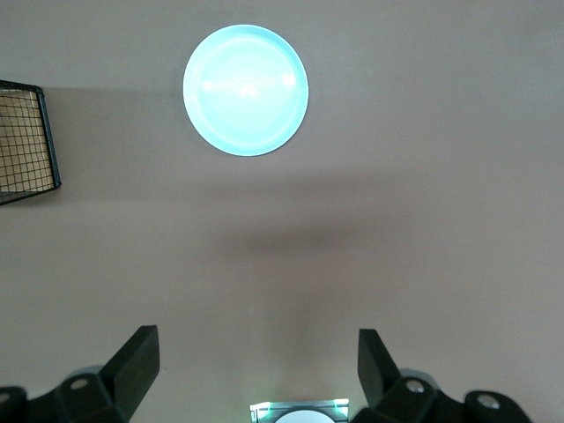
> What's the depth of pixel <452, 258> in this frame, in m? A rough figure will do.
0.59 m or so.
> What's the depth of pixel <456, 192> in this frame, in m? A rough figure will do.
0.56 m or so.
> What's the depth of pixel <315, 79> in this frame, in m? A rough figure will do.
0.51 m or so.
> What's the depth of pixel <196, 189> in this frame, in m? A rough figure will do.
0.56 m or so.
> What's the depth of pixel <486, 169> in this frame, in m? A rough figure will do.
0.55 m or so.
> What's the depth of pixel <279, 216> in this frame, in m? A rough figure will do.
0.57 m or so.
